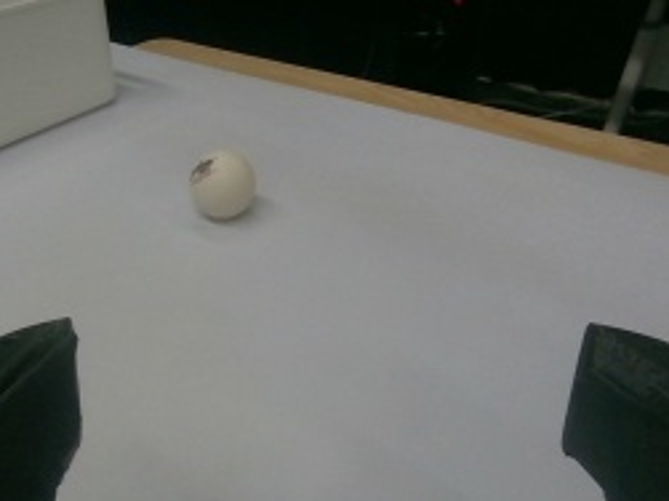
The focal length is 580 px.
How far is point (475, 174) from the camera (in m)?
0.395
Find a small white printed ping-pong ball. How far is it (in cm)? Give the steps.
Pixel: (222, 179)
Edge pixels: (222, 150), (222, 219)
Size in pixels = 219 − 150 = 69 px
Physical size ≈ 4.0 cm
Distance = focal length × physical size / size in pixels = 580 × 4.0 / 69 = 33.6 cm
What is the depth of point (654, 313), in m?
0.286
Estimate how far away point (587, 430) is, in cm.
8.5
